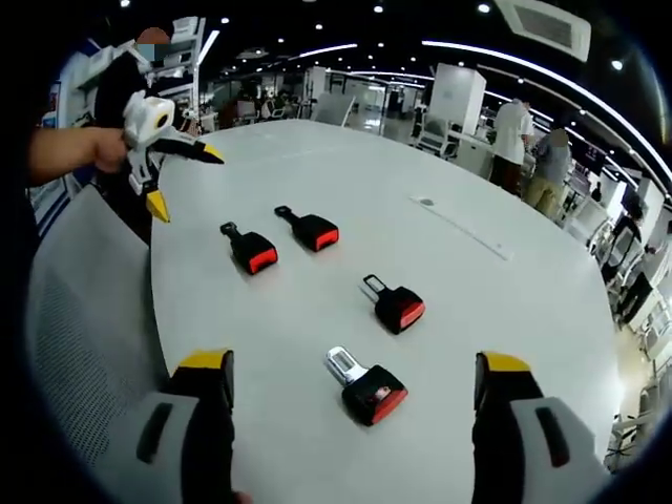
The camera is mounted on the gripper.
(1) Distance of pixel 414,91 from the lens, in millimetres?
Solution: 4797 millimetres
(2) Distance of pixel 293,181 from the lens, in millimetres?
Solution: 558 millimetres
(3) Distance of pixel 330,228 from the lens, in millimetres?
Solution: 343 millimetres
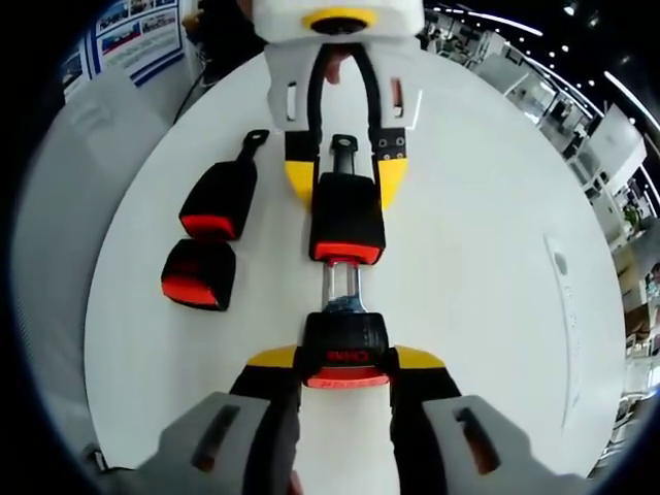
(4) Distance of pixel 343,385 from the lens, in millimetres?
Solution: 111 millimetres
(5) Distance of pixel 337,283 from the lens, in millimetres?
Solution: 151 millimetres
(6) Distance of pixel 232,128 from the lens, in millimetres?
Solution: 233 millimetres
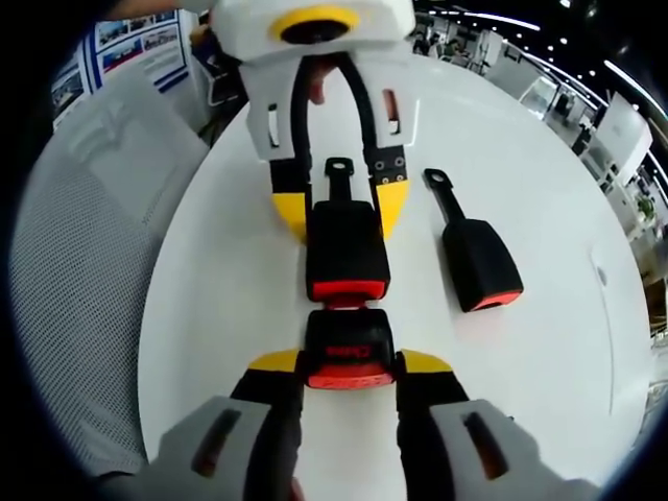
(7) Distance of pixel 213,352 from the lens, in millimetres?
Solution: 124 millimetres
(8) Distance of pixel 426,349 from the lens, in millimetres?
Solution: 133 millimetres
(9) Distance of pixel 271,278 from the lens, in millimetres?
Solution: 155 millimetres
